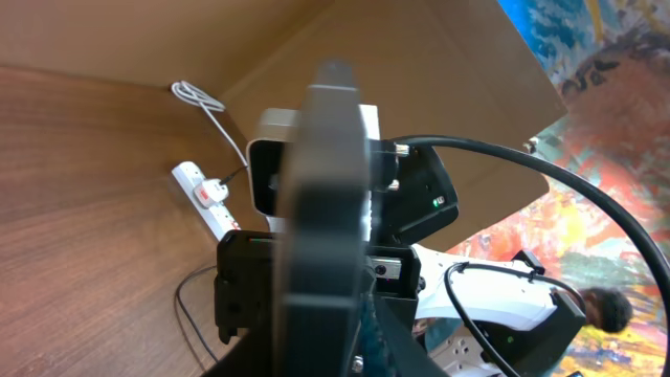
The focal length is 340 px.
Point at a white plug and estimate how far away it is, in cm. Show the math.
Pixel: (210, 193)
Opposite edges: (198, 198), (224, 185)
Size in pixels = sqrt((224 - 198)^2 + (198 - 185)^2) = 29 px
Real size ≈ 5.4 cm
Depth = focal length * real size / size in pixels = 340 * 5.4 / 29 = 63.3 cm
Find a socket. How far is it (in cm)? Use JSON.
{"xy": [220, 220], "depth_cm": 66.3}
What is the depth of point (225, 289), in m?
0.170
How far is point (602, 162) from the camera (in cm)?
222.7
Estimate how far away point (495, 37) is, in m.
0.880
